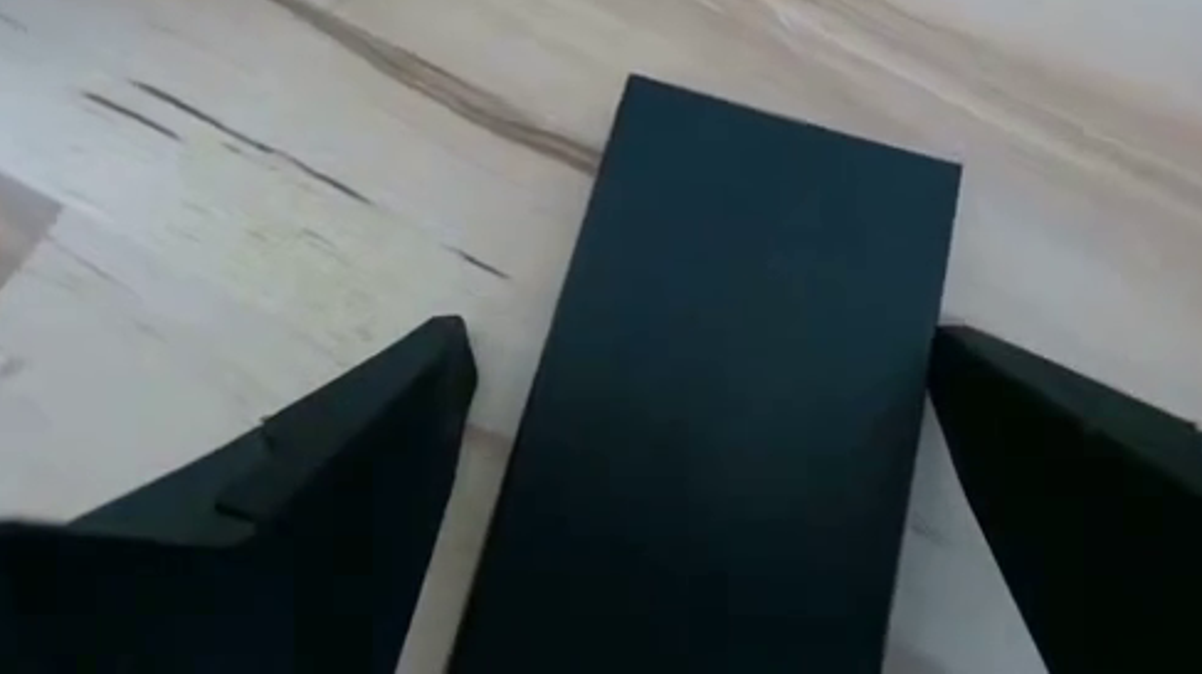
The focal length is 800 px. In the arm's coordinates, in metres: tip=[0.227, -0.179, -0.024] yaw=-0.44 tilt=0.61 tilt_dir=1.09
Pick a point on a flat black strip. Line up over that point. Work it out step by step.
Flat black strip: at (739, 378)
Spot straight below the gripper: (720, 362)
Offset right in the picture: about 0.000 m
Offset up in the picture: about -0.003 m
Picture right, in the arm's axes = (cos(yaw), sin(yaw)) = (cos(-0.44), sin(-0.44)) = (0.905, -0.426)
Picture up, in the arm's axes = (-sin(yaw), cos(yaw)) = (0.426, 0.905)
Move = offset right * picture right + offset up * picture up = 0.000 * (0.905, -0.426) + (-0.003) * (0.426, 0.905) = (-0.001, -0.003) m
Target = tip + move = (0.227, -0.179) + (-0.001, -0.003) = (0.226, -0.182) m
Distance to move = sqrt((-0.001)^2 + (-0.003)^2) = 0.003 m
Already lined up (within 0.02 m)? 0.003 < 0.02, so yes
